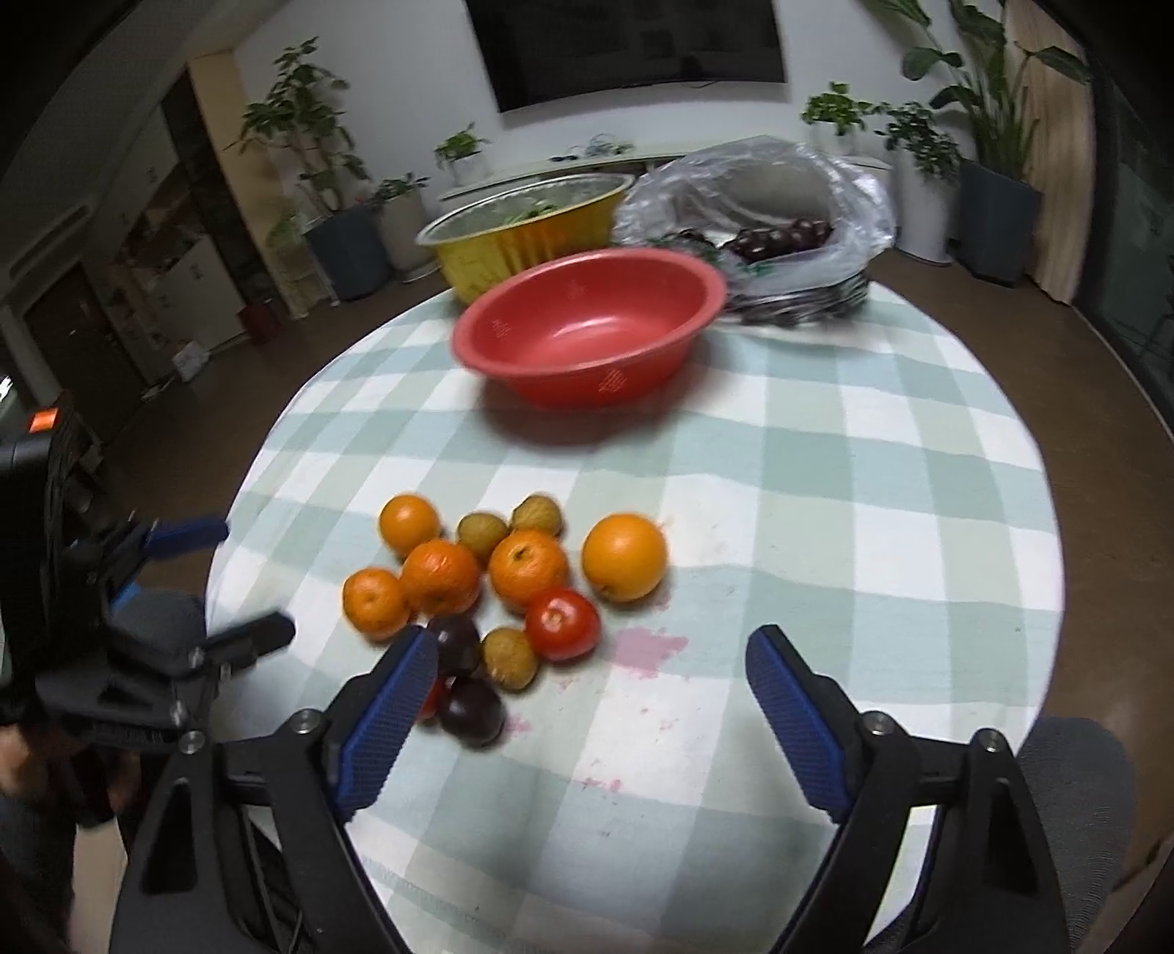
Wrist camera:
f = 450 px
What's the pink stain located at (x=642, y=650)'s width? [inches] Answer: 1.0 inches
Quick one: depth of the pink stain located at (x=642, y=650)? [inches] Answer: 7.4 inches
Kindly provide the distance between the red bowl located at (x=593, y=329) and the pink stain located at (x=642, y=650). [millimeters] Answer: 275 millimeters
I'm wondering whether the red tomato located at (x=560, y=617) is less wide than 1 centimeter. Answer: nope
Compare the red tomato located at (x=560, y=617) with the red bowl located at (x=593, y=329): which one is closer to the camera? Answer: the red tomato
